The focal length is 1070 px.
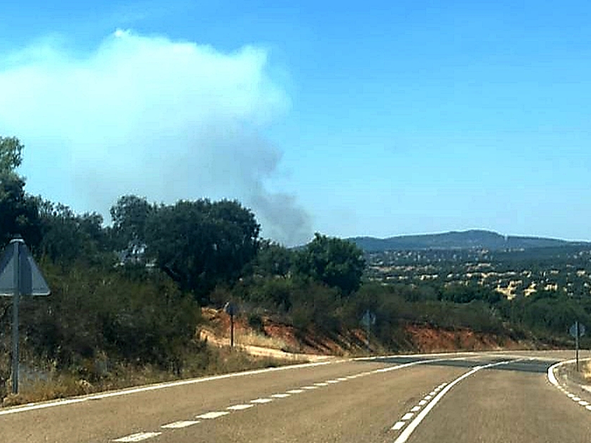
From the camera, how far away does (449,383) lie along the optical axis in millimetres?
33272

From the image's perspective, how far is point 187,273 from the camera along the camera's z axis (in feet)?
255

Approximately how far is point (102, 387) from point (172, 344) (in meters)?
10.8

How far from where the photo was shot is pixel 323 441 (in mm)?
14036

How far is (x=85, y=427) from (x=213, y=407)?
15.8 ft

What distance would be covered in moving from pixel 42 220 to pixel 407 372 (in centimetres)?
2280

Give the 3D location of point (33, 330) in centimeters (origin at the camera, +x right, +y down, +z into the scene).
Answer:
(-679, 283, 2760)

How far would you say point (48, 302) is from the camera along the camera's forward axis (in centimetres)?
2870

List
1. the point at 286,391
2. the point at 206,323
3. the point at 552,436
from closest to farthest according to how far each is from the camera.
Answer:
the point at 552,436 → the point at 286,391 → the point at 206,323

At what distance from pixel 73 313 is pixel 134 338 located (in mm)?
3466

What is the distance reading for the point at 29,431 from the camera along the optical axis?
45.3 ft

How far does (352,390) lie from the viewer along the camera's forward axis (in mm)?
26656

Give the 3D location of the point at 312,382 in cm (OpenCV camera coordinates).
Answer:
(48, 451, 2995)

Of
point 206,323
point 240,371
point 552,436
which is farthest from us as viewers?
point 206,323

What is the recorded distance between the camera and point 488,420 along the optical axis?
18009 mm

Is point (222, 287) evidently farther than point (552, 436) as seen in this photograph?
Yes

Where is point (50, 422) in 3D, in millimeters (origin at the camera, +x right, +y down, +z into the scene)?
(-3446, 2828, 14940)

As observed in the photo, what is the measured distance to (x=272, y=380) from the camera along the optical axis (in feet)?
99.0

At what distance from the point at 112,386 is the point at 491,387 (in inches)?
472

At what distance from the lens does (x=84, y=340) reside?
1154 inches

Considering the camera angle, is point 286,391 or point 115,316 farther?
point 115,316

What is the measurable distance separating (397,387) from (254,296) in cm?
4892

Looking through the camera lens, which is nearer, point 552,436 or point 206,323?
point 552,436
